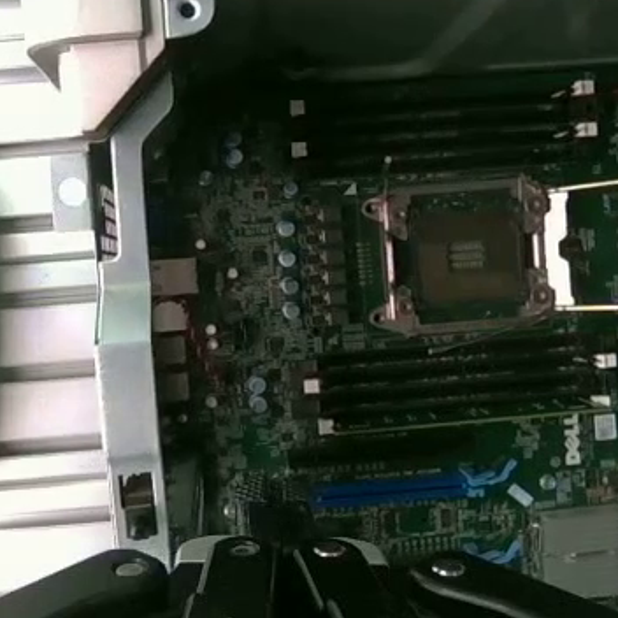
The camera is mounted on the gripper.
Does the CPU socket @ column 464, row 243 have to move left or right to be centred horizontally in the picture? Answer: Left
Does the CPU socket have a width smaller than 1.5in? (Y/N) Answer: N
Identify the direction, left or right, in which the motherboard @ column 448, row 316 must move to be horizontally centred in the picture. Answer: Left
